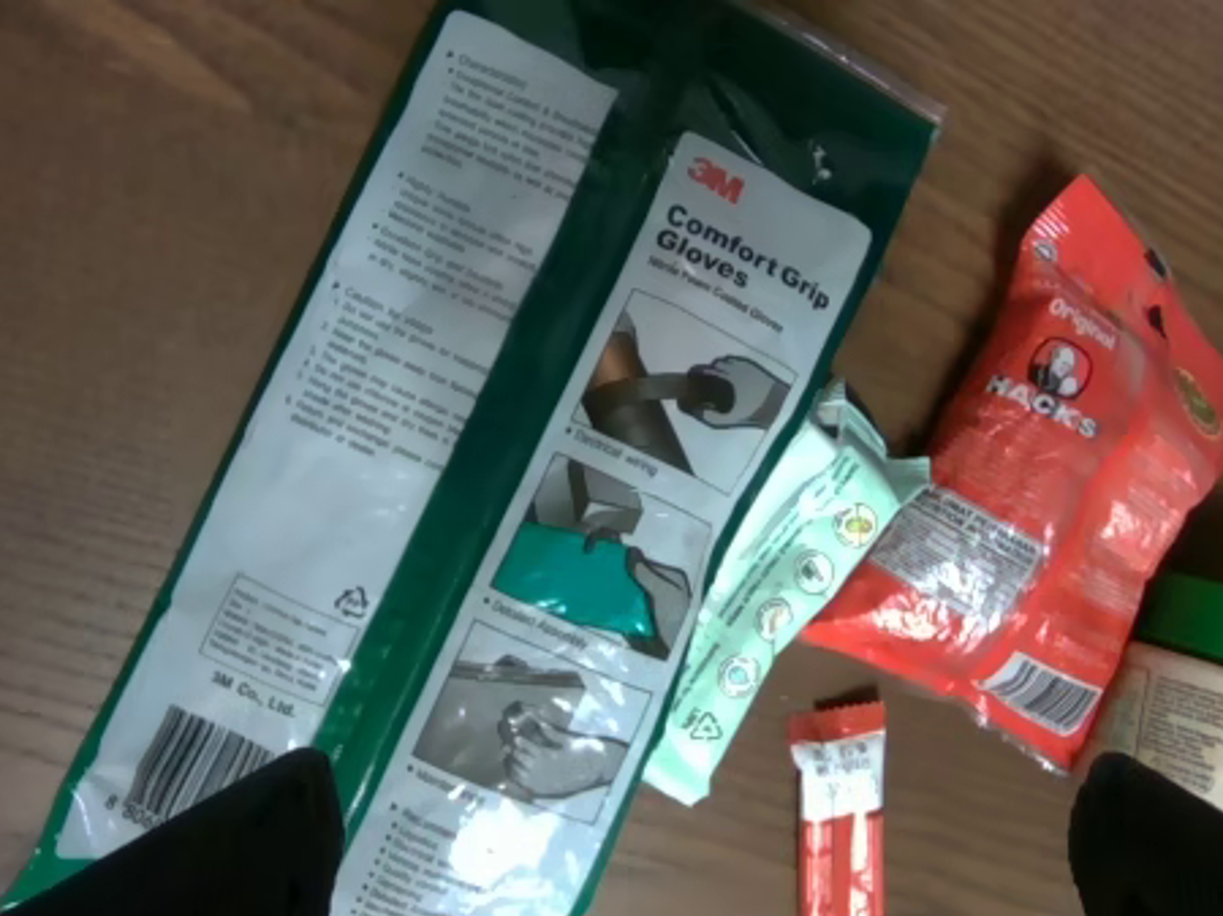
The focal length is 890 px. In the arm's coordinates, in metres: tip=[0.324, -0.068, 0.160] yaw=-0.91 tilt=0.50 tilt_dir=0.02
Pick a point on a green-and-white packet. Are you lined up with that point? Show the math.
Green-and-white packet: pixel (835, 490)
Going straight down, the gripper lands at: (526, 590)
Error right in the picture ≈ 0.089 m
Error up in the picture ≈ 0.025 m
Picture right, in the arm's axes = (cos(yaw), sin(yaw)) = (cos(-0.91), sin(-0.91)) = (0.614, -0.790)
Picture up, in the arm's axes = (-sin(yaw), cos(yaw)) = (0.790, 0.614)
Move = error right × picture right + error up × picture up = 0.089 × (0.614, -0.790) + 0.025 × (0.790, 0.614) = (0.074, -0.055) m
New position = tip + move = (0.324, -0.068) + (0.074, -0.055) = (0.398, -0.123) m
Distance to move = √(0.074² + (-0.055)²) = 0.092 m
Lined up (within 0.02 m)? 0.092 ≥ 0.02, so no
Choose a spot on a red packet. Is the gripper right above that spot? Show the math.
Red packet: pixel (835, 735)
Going straight down, the gripper lands at: (526, 590)
Error right in the picture ≈ 0.103 m
Error up in the picture ≈ -0.057 m
Picture right, in the arm's axes = (cos(yaw), sin(yaw)) = (cos(-0.91), sin(-0.91)) = (0.614, -0.790)
Picture up, in the arm's axes = (-sin(yaw), cos(yaw)) = (0.790, 0.614)
Move = error right × picture right + error up × picture up = 0.103 × (0.614, -0.790) + (-0.057) × (0.790, 0.614) = (0.018, -0.116) m
New position = tip + move = (0.324, -0.068) + (0.018, -0.116) = (0.342, -0.184) m
Distance to move = √(0.018² + (-0.116)²) = 0.117 m
Lined up (within 0.02 m)? 0.117 ≥ 0.02, so no
